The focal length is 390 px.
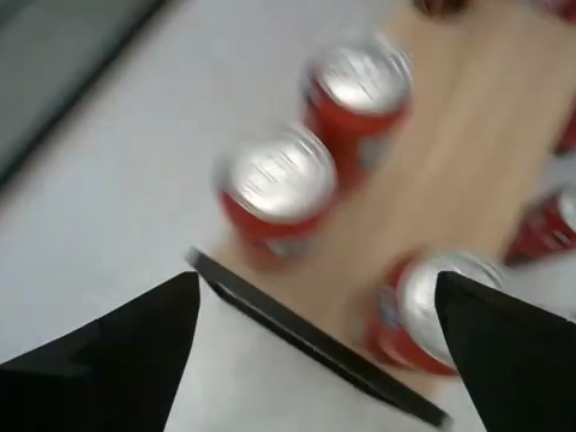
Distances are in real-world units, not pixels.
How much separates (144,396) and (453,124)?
356 millimetres

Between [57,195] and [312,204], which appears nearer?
[312,204]

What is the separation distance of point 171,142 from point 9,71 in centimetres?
93.3

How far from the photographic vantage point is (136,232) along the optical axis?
456 mm

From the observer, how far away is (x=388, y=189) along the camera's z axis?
1.095ft

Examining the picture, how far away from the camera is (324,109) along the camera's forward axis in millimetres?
217

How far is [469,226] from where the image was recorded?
0.328 meters

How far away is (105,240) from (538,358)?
0.463 metres

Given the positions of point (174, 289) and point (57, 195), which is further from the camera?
point (57, 195)

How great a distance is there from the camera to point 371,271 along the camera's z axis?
310 mm

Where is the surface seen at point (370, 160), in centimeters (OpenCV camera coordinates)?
(5.3, -3.6, 25.4)

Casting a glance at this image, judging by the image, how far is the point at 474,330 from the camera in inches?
3.42

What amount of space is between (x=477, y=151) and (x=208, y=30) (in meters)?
0.407

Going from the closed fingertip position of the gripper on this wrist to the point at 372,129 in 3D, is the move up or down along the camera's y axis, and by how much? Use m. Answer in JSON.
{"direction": "up", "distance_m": 0.068}

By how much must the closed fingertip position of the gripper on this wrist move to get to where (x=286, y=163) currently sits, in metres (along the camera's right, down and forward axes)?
(-0.008, -0.047, 0.090)

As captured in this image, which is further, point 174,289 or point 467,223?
point 467,223

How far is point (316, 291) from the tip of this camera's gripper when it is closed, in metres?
0.197

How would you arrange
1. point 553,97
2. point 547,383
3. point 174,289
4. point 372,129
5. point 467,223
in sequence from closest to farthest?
point 547,383 < point 174,289 < point 372,129 < point 467,223 < point 553,97

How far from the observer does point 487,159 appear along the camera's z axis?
349mm

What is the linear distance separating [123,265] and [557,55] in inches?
19.89

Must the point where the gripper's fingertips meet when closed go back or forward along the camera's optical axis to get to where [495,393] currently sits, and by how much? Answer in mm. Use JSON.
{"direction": "back", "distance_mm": 29}

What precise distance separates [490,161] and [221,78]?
355 millimetres

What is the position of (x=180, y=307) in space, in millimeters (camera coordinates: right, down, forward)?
(-25, 22, 91)

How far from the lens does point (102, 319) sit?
2.95 inches

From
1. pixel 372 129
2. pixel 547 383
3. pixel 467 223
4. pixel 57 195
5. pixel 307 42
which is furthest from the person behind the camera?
pixel 307 42

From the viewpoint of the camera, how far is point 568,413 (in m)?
0.062

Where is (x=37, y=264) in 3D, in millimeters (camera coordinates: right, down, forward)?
(-290, 56, 438)
